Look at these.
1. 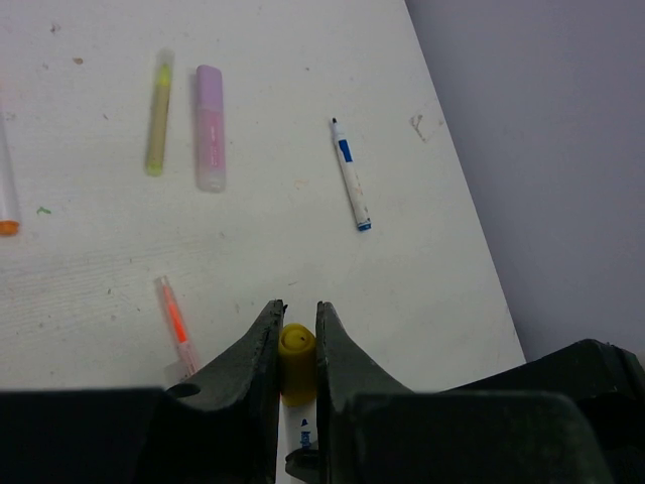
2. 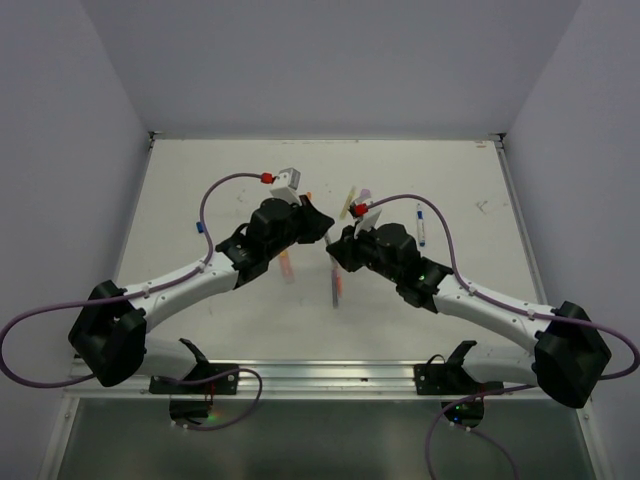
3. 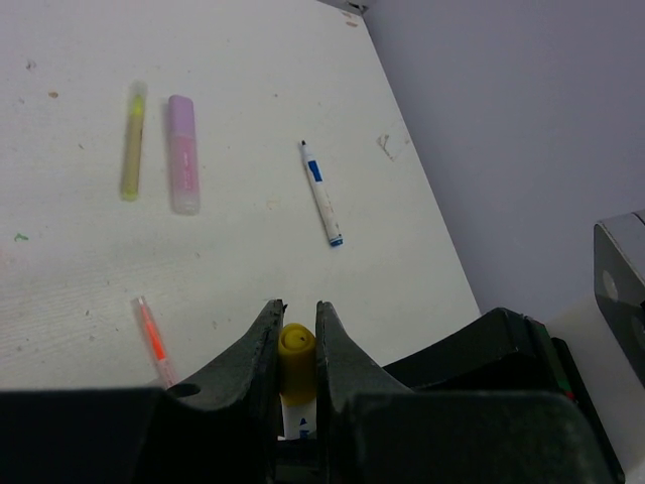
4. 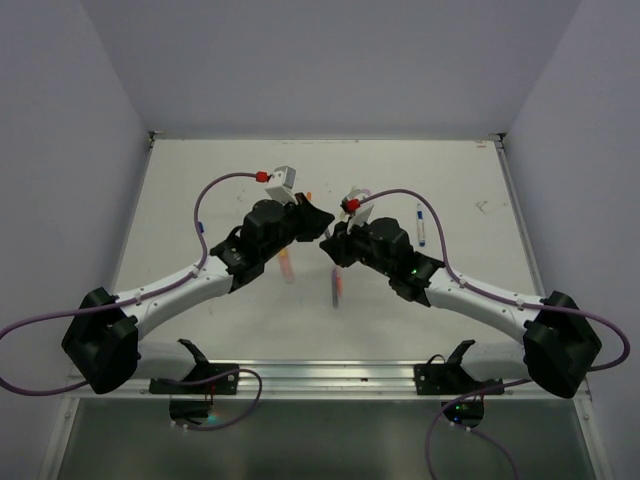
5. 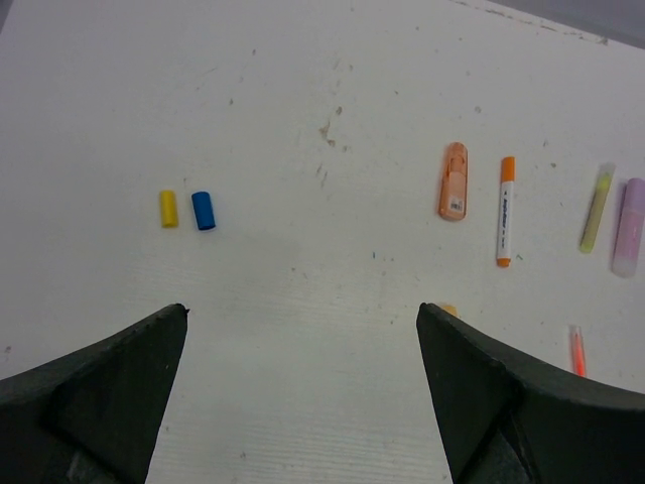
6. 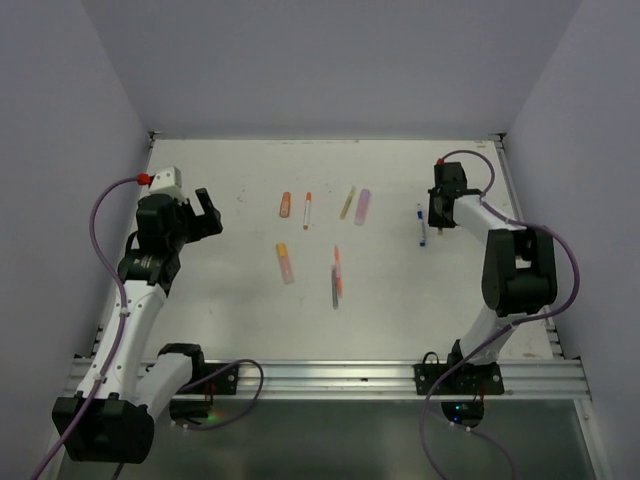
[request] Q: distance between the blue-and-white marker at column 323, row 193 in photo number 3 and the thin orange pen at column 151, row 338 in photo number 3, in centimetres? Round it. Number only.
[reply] 26
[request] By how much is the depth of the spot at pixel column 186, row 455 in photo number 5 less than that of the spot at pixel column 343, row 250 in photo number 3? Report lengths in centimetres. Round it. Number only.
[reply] 19
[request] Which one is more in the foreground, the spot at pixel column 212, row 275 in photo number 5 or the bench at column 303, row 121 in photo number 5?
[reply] spot at pixel column 212, row 275 in photo number 5
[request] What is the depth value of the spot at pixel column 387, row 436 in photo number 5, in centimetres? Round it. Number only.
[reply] 34
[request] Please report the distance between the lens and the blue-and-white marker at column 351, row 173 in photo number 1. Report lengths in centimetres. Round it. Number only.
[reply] 46
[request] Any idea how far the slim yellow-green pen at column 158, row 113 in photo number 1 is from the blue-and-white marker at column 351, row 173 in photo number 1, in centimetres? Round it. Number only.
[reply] 21
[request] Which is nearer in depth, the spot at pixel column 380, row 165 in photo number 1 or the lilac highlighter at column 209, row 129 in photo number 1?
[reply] lilac highlighter at column 209, row 129 in photo number 1
